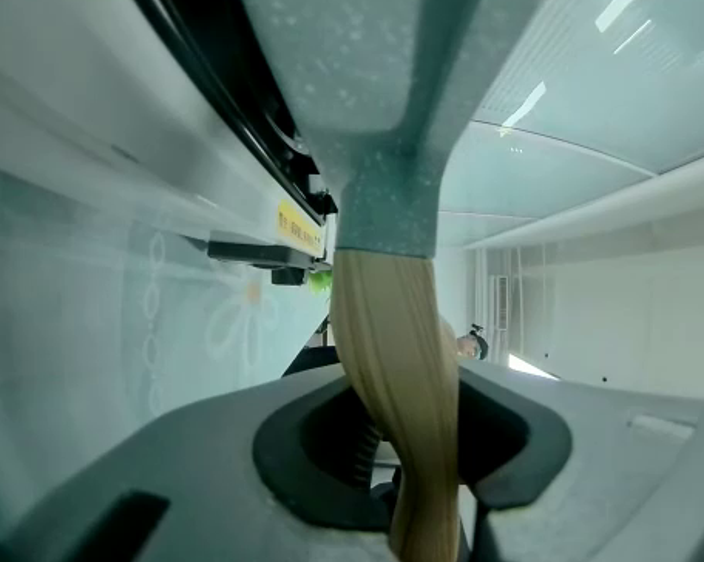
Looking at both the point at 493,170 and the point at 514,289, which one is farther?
the point at 514,289

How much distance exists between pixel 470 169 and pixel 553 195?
2.265 ft

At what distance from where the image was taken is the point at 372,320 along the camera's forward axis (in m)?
0.068

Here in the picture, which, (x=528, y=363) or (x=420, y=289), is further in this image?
(x=528, y=363)

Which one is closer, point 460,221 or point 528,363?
point 460,221

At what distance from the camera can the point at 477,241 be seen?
120.19 inches

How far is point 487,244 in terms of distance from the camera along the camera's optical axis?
10.434ft

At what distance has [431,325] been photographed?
0.066 m

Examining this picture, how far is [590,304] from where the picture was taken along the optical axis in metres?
1.845

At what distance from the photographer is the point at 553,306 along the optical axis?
2.481m

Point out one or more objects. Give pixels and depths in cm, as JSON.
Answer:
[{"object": "small yellow label", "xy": [289, 220], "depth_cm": 11.0}]

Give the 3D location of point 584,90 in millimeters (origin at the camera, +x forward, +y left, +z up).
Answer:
(304, -614, 518)

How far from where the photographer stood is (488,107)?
503mm

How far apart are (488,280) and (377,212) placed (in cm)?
415.8

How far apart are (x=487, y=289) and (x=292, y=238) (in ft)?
13.583

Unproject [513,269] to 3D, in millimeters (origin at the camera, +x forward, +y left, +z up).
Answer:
(3151, -2540, 122)

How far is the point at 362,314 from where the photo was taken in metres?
0.069

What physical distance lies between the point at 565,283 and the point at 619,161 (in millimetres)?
2396
